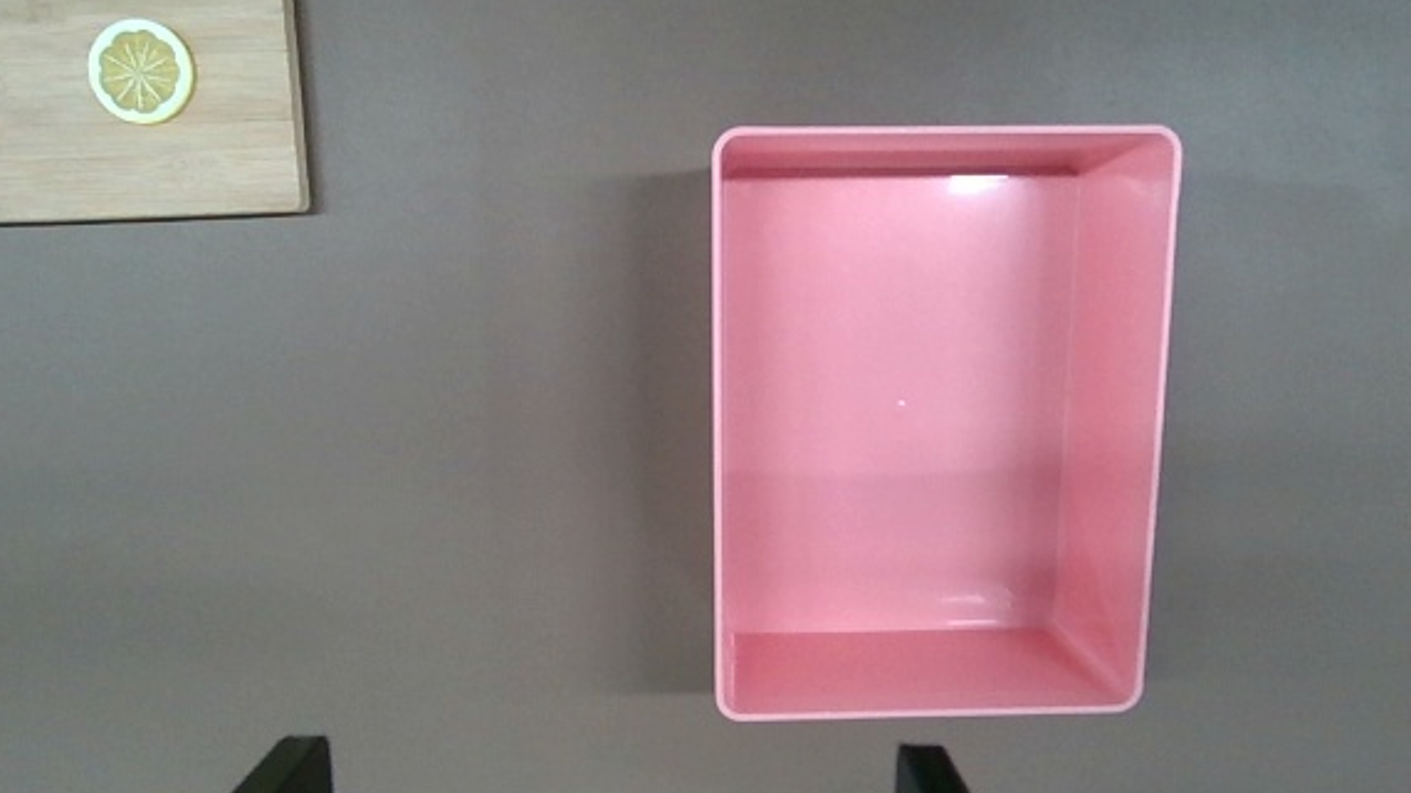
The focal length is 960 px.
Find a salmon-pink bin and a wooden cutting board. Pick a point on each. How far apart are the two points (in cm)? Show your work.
Salmon-pink bin: pixel (940, 297), depth ≈ 59.8 cm
Wooden cutting board: pixel (63, 161), depth ≈ 56.8 cm
Difference across the image ≈ 53.8 cm
Depth difference = 59.8 - 56.8 = 3.0 cm
Straight-line distance = √(difference across the image² + depth difference²) = √(53.8² + 3.0²) = 53.9 cm
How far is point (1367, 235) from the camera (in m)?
0.594
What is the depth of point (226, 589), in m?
0.623
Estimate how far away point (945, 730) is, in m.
0.646
